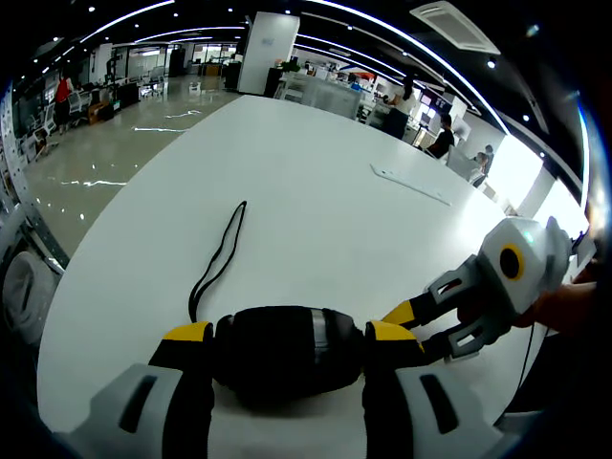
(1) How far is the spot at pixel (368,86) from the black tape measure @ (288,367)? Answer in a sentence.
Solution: Going straight from the spot at pixel (368,86) to the black tape measure @ (288,367) covers 6449 millimeters.
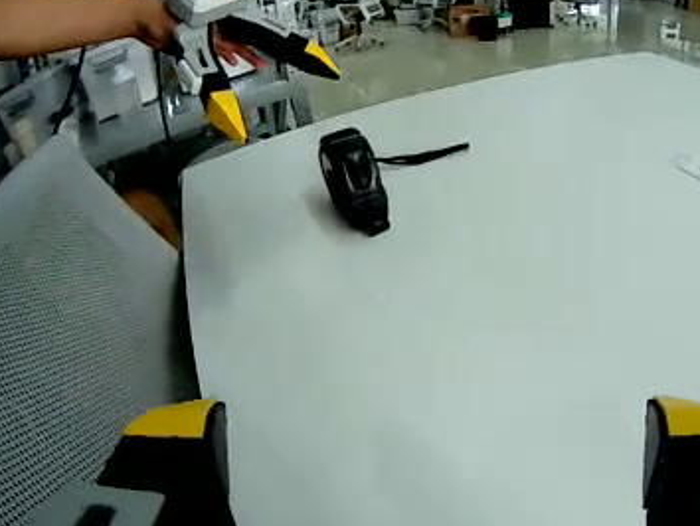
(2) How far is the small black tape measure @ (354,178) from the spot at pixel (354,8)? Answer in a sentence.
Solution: Going straight from the small black tape measure @ (354,178) to the spot at pixel (354,8) covers 4971 millimeters.
